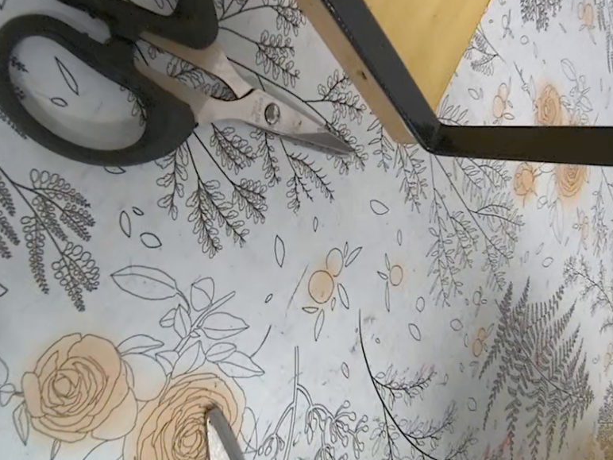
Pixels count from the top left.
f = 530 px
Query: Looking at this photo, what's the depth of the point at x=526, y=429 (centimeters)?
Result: 31.9 cm
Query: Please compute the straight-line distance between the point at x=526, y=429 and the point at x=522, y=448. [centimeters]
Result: 1.0 cm
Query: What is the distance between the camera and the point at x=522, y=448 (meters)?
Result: 0.320 m
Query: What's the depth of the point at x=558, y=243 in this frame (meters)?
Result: 0.322 m
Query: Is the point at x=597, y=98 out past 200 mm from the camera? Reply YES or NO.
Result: YES
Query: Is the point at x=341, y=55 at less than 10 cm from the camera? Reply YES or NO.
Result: NO
